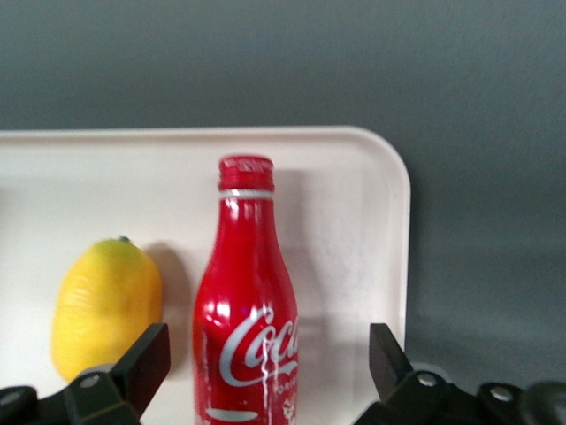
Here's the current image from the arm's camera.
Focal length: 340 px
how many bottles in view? There is one bottle.
Let me know the depth of the surface at (205, 153). The camera is 20.8 cm from the surface at (205, 153).
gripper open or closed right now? It's open.
Distance of the surface at (519, 223) from the lens? I'd say 18.1 cm.
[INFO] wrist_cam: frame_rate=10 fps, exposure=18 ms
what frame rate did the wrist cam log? 10 fps
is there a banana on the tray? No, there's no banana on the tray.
How far does the camera sit from the cream tray near (354, 177)? I'd say 19.5 cm.
